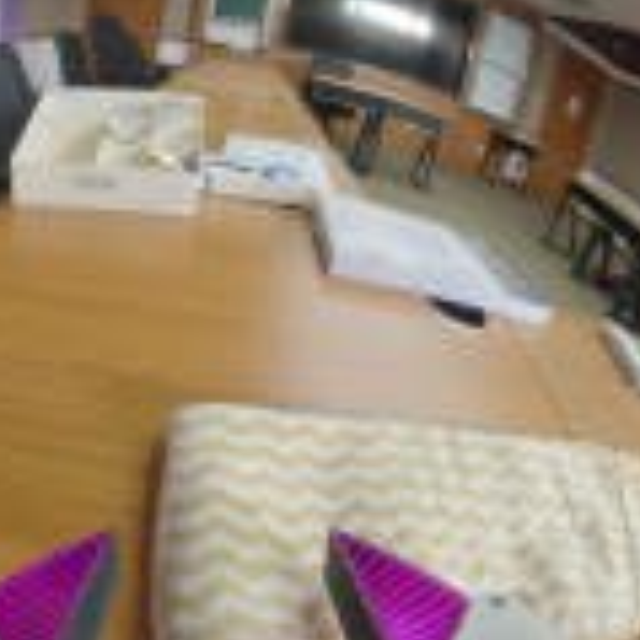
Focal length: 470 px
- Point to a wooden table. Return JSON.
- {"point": [2, 379]}
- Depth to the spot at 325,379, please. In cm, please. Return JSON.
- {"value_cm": 33.7}
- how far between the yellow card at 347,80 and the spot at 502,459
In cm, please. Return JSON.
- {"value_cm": null}
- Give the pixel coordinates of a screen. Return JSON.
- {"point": [373, 13]}
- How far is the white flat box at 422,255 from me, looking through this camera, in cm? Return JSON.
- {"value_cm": 52.1}
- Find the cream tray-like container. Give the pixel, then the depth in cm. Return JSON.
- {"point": [115, 147], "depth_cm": 47.8}
